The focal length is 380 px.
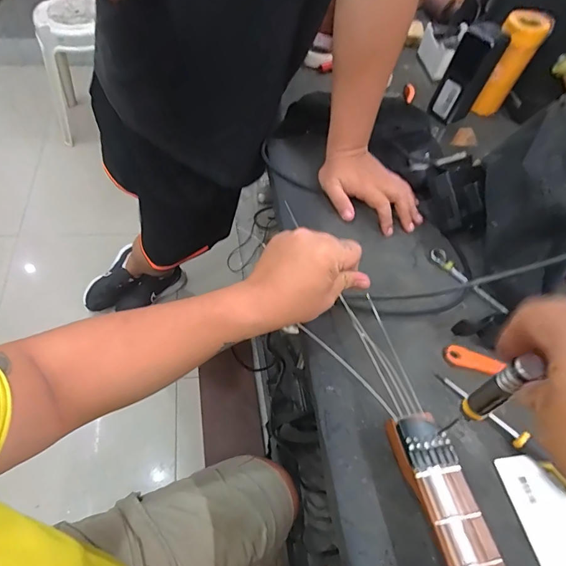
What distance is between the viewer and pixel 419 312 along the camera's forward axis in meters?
0.493

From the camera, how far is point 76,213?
1681 millimetres

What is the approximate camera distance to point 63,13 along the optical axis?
4.905 ft

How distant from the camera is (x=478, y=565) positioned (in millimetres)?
308

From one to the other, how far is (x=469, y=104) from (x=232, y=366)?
0.824 meters

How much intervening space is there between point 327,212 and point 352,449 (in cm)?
33.3

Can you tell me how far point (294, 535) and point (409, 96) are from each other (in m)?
0.812

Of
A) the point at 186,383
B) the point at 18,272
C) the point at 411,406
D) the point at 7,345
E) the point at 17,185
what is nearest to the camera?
the point at 7,345

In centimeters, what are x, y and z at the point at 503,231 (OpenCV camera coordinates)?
(24.4, -5.3, 48.4)

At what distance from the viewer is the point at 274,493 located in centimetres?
56.2

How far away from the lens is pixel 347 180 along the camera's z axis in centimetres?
57.6

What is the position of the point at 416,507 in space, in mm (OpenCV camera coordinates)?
(124, 213, 359)

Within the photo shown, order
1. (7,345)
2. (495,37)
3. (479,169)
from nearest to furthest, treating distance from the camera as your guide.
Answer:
(7,345)
(479,169)
(495,37)

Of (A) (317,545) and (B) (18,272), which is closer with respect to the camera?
(A) (317,545)

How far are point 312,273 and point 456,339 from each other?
22.2cm

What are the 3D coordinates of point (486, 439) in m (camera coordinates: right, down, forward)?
(0.208, 0.165, 0.416)

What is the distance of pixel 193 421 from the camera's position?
3.752ft

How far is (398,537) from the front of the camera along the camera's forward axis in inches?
13.83

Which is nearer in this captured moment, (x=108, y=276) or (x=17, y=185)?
(x=108, y=276)

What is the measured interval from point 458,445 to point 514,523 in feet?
0.260

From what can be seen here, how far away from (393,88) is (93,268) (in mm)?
1239

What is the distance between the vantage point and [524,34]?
2.257 feet

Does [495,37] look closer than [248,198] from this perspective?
Yes
